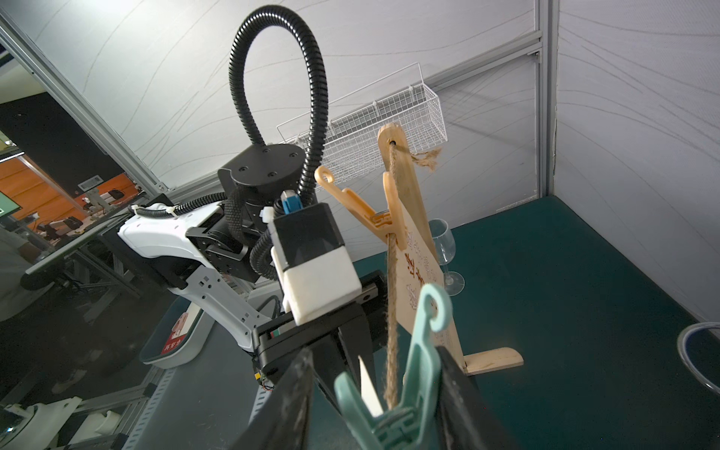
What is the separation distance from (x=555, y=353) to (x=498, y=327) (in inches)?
3.85

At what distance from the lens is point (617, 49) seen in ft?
1.337

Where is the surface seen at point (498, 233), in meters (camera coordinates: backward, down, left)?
(-0.712, 0.036, -0.363)

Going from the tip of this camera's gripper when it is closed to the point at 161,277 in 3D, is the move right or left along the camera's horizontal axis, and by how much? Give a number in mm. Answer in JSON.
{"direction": "left", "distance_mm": 334}

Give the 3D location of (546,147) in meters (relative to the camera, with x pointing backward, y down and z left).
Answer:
(-0.647, -0.171, -0.452)

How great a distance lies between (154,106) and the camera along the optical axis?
1.891 feet

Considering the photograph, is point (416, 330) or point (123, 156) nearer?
point (416, 330)

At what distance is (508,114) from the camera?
2.025ft

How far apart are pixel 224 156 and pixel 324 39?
1.187ft

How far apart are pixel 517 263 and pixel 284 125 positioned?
2.120ft

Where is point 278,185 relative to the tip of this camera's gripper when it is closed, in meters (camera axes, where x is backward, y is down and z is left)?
(-0.101, -0.076, 0.071)

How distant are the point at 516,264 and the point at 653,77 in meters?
0.392

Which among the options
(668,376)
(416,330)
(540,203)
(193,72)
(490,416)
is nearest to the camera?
(490,416)

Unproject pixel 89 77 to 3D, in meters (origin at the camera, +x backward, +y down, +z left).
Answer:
(-0.540, -0.283, 0.598)

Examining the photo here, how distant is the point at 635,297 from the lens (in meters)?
0.476

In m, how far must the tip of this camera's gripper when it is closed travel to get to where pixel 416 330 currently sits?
0.021

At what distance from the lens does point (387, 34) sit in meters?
0.522

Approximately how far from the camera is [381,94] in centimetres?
58.2

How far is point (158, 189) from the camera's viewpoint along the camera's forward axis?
679mm

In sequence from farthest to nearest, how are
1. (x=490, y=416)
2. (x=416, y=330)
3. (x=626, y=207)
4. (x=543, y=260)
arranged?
(x=543, y=260), (x=626, y=207), (x=416, y=330), (x=490, y=416)

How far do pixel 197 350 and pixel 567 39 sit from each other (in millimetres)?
1172

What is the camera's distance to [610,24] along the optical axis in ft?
1.330

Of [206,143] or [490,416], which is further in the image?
[206,143]

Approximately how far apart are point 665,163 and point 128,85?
1.016m

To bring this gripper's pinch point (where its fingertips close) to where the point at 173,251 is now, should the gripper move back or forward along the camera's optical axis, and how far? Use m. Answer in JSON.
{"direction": "forward", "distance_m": 0.261}

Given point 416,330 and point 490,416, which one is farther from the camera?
point 416,330

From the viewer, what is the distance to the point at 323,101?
0.424ft
